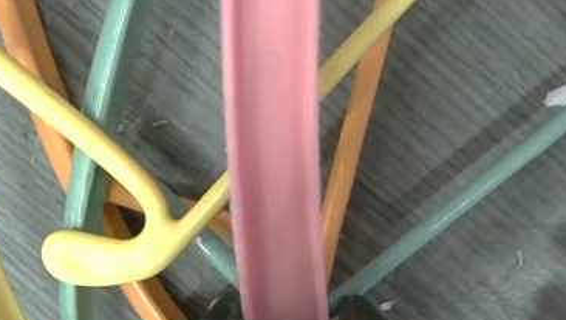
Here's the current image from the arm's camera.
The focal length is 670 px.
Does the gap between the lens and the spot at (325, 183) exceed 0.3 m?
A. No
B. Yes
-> A
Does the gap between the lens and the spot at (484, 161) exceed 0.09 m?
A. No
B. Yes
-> B
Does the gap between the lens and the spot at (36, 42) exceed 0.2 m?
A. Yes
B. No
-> B
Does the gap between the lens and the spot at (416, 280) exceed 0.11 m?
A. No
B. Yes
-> B
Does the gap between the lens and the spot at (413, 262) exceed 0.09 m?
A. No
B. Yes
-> B
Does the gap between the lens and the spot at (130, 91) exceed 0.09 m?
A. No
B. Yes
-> B
